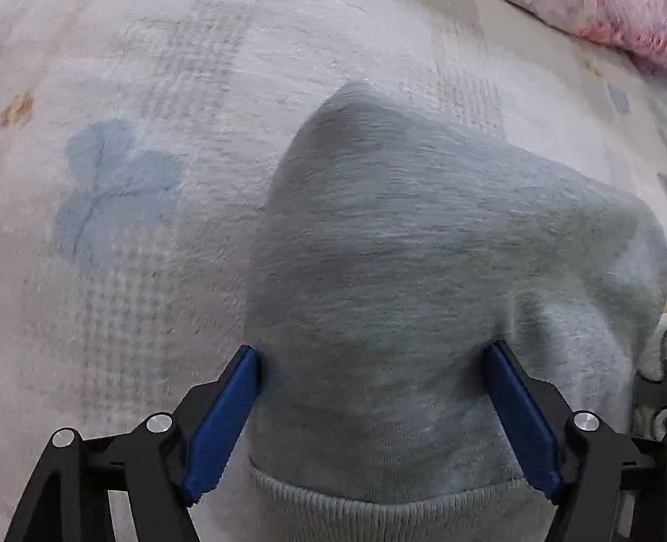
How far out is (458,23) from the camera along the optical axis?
26.7 centimetres

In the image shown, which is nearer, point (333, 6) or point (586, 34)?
point (333, 6)

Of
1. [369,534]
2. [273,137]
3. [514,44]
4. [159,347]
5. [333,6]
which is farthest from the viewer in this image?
[514,44]

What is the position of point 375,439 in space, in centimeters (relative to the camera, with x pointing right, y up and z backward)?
(1.2, -5.3, -10.6)

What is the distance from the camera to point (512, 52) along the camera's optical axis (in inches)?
11.07

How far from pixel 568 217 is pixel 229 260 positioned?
158 millimetres

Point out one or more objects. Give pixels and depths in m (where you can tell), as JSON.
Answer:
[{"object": "bed blanket", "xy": [76, 81]}, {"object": "grey sweatshirt", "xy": [420, 258], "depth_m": 0.109}]

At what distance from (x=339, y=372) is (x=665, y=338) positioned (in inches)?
12.70

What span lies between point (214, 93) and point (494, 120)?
20.7 centimetres

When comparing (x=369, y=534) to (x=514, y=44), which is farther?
(x=514, y=44)

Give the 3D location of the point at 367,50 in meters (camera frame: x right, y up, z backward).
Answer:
(0.021, 0.160, -0.229)

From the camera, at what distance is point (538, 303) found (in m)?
0.118

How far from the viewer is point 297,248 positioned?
11.4cm

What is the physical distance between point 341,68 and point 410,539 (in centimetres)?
26.5

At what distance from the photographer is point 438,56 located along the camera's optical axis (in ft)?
0.812

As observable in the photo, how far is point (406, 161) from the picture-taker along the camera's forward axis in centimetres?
11.4

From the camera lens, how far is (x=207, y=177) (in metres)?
0.185

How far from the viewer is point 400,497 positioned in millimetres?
106
